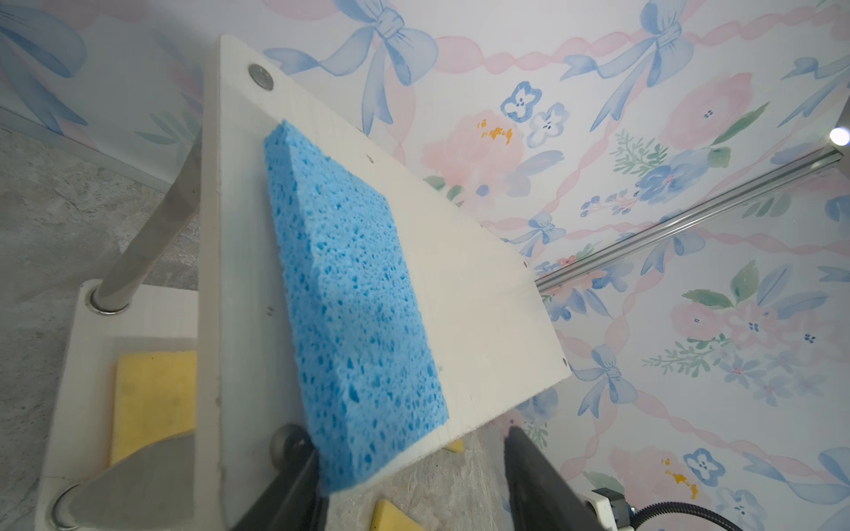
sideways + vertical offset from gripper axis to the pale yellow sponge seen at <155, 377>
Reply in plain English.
Move the gripper 24.1 centimetres left and 11.6 centimetres down.
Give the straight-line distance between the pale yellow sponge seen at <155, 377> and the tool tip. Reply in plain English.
About 30.5 centimetres.
